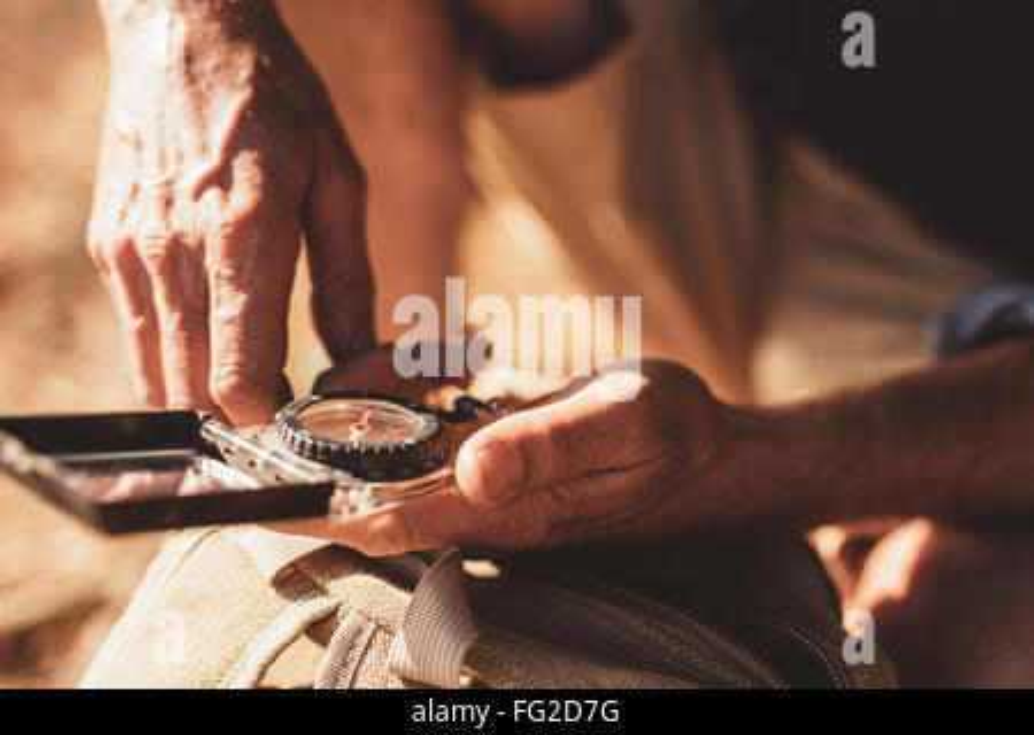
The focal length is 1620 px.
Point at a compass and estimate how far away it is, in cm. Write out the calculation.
Pixel: (366, 435)
Edge pixels: (276, 421), (449, 449)
Apparent span = √((449 - 276)² + (449 - 421)²) = 175 px
Actual span ≈ 5.2 cm
Distance from the camera = focal length × actual span / apparent span = 1620 × 5.2 / 175 = 48.1 cm
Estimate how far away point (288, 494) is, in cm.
42.6
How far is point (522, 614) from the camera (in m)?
0.493
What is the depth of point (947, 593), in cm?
58.3
